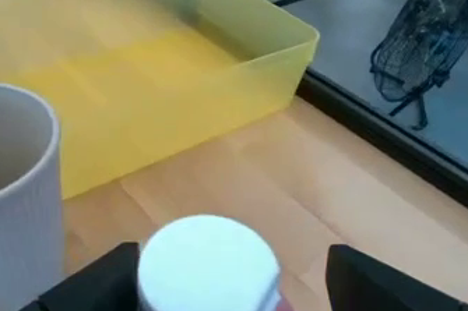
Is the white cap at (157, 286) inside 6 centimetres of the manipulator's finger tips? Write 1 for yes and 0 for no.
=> 1
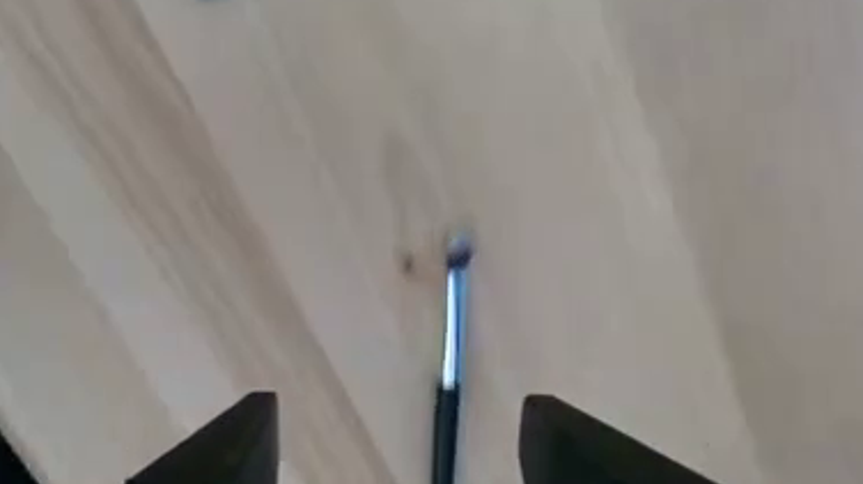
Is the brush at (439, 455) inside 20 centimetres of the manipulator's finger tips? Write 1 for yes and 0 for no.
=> 1
